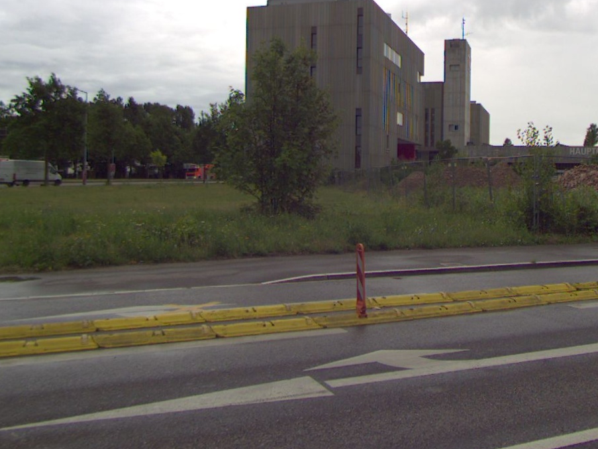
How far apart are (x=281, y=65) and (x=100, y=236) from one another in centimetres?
1021

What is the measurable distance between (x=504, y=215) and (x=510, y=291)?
23.6 ft

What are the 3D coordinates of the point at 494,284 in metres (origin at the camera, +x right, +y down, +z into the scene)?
(2.77, 0.81, 9.12)

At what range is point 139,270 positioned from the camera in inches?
398

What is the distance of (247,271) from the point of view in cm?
1008

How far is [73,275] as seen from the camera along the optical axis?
966 cm

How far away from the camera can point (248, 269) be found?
1036cm

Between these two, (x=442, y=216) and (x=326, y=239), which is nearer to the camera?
(x=326, y=239)

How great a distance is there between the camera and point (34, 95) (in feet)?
208

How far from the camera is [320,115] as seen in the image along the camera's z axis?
18.9m

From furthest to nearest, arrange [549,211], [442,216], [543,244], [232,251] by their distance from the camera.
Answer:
1. [442,216]
2. [549,211]
3. [543,244]
4. [232,251]

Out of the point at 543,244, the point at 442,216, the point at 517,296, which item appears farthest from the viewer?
the point at 442,216

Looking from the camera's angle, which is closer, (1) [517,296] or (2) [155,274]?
(1) [517,296]

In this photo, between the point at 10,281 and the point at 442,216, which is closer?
the point at 10,281

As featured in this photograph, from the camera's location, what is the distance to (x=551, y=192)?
51.6 ft

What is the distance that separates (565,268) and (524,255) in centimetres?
90

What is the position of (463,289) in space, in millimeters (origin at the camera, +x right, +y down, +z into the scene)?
(2081, 787, 8173)

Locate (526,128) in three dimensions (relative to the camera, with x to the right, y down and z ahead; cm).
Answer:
(565, -227, 1561)

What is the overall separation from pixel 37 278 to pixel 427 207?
13.5m

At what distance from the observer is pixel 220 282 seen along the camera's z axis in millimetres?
9253

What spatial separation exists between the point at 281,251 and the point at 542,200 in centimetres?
706

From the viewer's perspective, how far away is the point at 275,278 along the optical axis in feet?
31.6

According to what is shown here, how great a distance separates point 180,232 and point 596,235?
9857 mm
